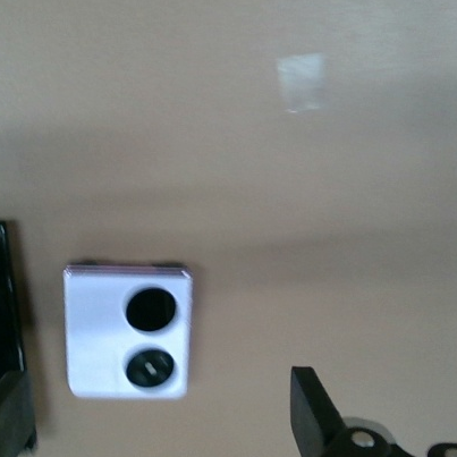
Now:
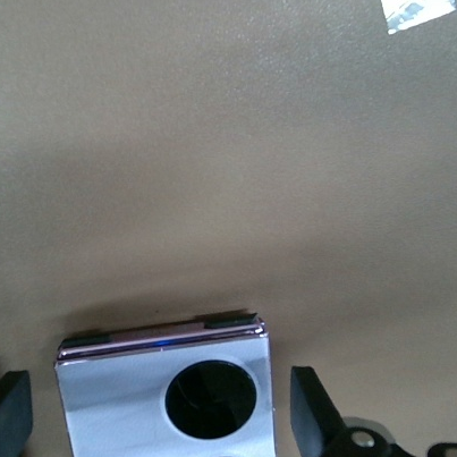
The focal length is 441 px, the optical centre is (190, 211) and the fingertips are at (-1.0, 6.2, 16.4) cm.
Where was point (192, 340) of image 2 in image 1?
[146, 274]
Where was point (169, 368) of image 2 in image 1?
[130, 288]
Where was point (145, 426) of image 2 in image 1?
[110, 319]
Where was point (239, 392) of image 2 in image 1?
[167, 305]
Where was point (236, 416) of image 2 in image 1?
[163, 320]
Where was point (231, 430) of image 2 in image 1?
[159, 327]
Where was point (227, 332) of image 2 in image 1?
[166, 273]
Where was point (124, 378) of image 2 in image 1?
[103, 290]
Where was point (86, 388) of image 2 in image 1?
[80, 292]
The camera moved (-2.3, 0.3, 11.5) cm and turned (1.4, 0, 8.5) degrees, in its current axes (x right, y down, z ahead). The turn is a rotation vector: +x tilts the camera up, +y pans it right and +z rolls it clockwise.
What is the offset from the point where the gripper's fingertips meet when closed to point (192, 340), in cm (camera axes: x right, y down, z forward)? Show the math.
Same point in image 1: (146, 274)
Lens distortion: small
Corrected for the turn = (146, 274) rotated by (-1.4, 0, -8.5) degrees = (156, 291)
Shift in y = 291 − 340 = -49 px
Pixels from centre = 291 − 211 = 80 px
Depth = (focal length × move down − pixels from centre × move ahead) ÷ shift = (441 × 0.3 − 80 × 11.5) ÷ (-49) = (132.3 − 920) ÷ (-49) = -787.7 ÷ (-49) = 16.1 cm
Right of the camera = (x − centre x) × depth ÷ focal length = (192 − 190) × 16.1 ÷ 441 = 0.1 cm
Down from the camera = (y − centre y) × depth ÷ focal length = (340 − 211) × 16.1 ÷ 441 = 4.7 cm
Offset = (right, down, depth) − fingertips = (0.1, 4.7, 16.1) − (-1.0, 6.2, 16.4) = (1.1, -1.5, -0.3) cm
Would the fingertips close on that exact spot? maybe
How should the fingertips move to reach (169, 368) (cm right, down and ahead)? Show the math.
Same point in image 1: (130, 288)
Lens distortion: small
Corrected for the turn = (130, 288) rotated by (-1.4, 0, -8.5) degrees = (143, 307)
Shift in y = 307 − 368 = -61 px
Pixels from centre = 307 − 211 = 96 px
Depth = (focal length × move down − pixels from centre × move ahead) ÷ shift = (441 × 0.3 − 96 × 11.5) ÷ (-61) = (132.3 − 1104) ÷ (-61) = -971.7 ÷ (-61) = 15.9 cm
Right of the camera = (x − centre x) × depth ÷ focal length = (169 − 190) × 15.9 ÷ 441 = -0.8 cm
Down from the camera = (y − centre y) × depth ÷ focal length = (368 − 211) × 15.9 ÷ 441 = 5.7 cm
Offset = (right, down, depth) − fingertips = (-0.8, 5.7, 15.9) − (-1.0, 6.2, 16.4) = (0.2, -0.5, -0.5) cm
Would the fingertips close on that exact spot? yes
